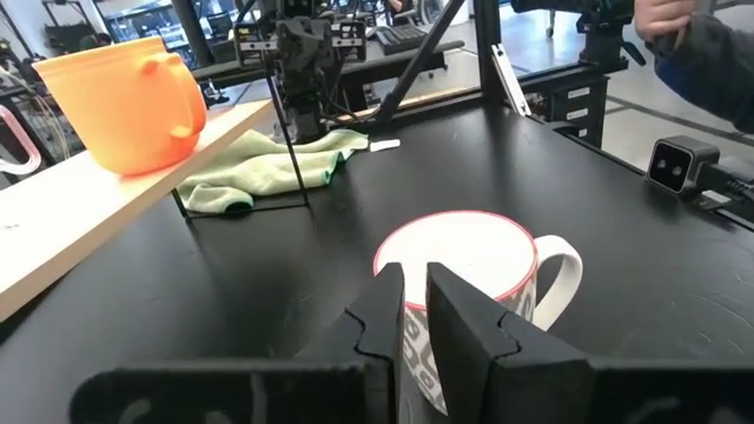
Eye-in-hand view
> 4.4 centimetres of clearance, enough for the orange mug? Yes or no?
no
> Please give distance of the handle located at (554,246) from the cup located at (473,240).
4.4 centimetres
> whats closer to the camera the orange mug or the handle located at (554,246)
the handle
